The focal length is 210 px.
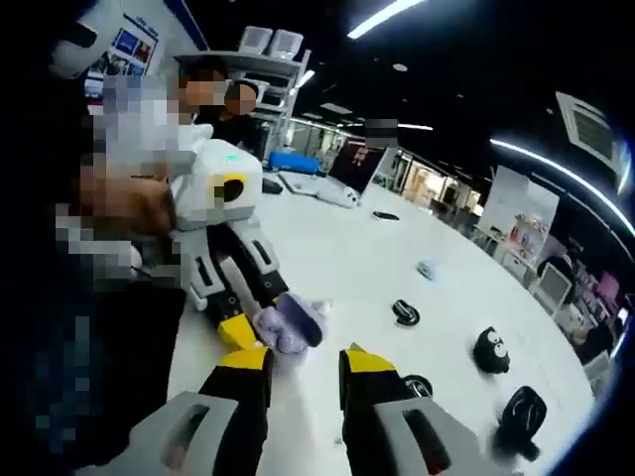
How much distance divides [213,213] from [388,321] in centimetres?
21.9

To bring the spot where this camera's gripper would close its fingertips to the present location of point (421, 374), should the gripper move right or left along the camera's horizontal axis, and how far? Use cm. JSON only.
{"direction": "right", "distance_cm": 10.3}

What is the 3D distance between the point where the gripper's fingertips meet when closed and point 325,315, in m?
0.084

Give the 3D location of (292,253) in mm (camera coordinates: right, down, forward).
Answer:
(-26, 4, 312)

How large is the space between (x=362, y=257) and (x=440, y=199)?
5.516 metres

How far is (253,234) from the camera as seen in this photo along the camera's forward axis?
0.192 metres

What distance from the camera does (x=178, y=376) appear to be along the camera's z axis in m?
0.111

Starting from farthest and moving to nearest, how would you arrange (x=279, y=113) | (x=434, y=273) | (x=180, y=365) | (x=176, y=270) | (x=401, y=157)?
(x=401, y=157)
(x=279, y=113)
(x=434, y=273)
(x=176, y=270)
(x=180, y=365)

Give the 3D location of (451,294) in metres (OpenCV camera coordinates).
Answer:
(0.273, 0.083, 0.329)

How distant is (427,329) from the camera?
228 millimetres

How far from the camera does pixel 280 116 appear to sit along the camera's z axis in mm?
1900

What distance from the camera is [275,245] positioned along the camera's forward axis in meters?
0.320

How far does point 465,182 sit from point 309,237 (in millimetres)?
5849

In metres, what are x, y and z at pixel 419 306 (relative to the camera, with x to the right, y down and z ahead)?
(0.160, 0.082, 0.269)

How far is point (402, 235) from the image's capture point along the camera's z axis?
1.800ft

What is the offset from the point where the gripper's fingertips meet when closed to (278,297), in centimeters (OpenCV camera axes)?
(-3.7, -1.7, 4.0)

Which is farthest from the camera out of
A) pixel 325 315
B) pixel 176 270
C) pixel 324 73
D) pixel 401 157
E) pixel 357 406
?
pixel 401 157

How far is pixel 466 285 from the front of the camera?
1.261 ft

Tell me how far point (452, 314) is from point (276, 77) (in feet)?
9.405

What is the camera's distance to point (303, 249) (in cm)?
33.0

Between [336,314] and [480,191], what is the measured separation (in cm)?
586.6

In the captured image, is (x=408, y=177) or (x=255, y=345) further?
(x=408, y=177)

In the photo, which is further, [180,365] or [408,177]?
[408,177]

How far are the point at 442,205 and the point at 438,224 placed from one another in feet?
15.048

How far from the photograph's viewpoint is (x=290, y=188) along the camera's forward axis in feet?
2.144

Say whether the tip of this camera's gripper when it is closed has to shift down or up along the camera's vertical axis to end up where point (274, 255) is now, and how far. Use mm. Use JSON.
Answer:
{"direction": "up", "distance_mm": 51}

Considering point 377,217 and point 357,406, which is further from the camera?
point 377,217
